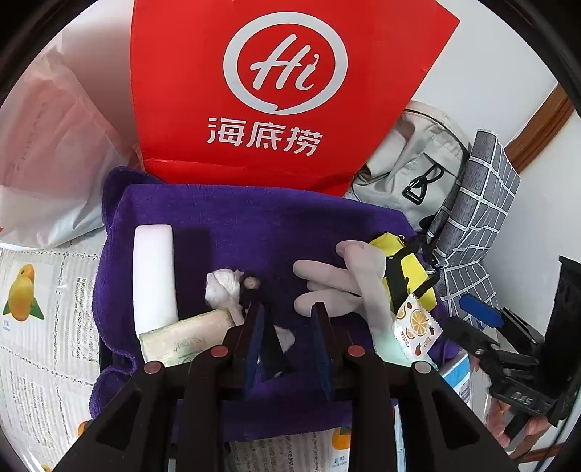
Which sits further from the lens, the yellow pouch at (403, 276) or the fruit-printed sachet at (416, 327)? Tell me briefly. The farther one is the yellow pouch.
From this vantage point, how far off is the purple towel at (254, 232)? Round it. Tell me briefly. Depth: 22 cm.
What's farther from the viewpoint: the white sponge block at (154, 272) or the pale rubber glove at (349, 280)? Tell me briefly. The pale rubber glove is further away.
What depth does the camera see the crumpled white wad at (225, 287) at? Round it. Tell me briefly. I'd say 17 cm.
